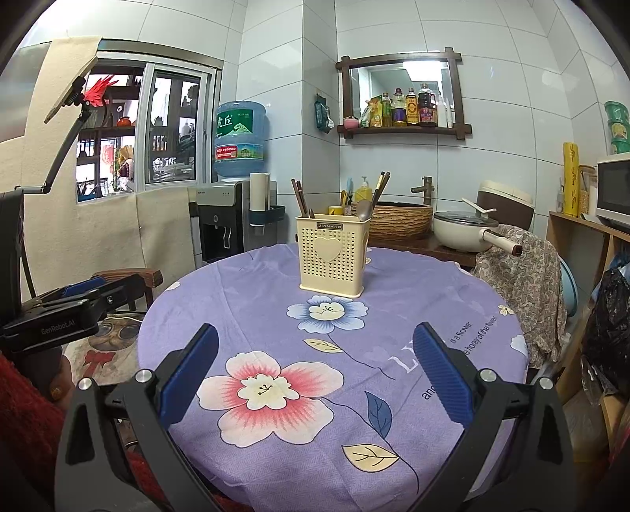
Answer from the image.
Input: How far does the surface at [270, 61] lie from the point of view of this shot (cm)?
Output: About 104 cm from the camera.
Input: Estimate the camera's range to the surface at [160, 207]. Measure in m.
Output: About 1.00 m from the camera.
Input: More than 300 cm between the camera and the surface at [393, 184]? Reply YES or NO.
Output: NO.
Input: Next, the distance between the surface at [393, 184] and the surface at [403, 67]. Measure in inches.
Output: Roughly 30 in.
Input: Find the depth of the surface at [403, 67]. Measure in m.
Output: Estimated at 1.05 m.
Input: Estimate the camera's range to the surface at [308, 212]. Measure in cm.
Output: Its depth is about 52 cm.
